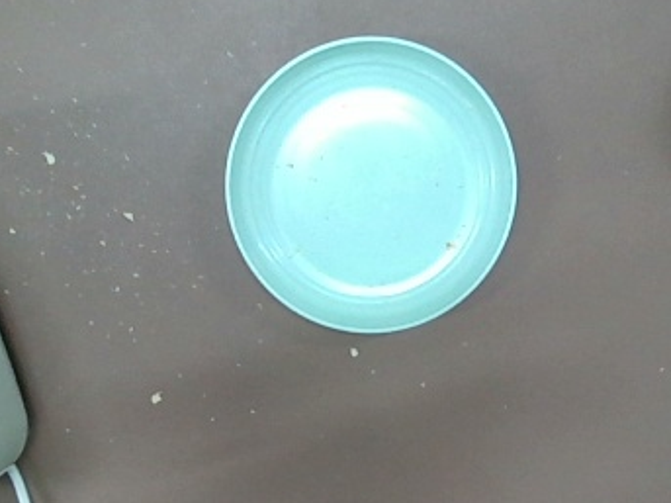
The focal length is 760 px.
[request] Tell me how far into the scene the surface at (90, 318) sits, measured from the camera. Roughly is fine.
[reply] 55 cm
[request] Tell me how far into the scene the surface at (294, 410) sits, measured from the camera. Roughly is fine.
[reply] 56 cm
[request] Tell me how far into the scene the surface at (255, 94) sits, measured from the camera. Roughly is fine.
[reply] 52 cm
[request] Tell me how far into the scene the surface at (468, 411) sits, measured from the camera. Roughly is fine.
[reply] 57 cm
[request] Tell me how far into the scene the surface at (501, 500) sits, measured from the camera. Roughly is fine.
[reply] 57 cm
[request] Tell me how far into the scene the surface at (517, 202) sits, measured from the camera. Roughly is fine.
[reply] 55 cm
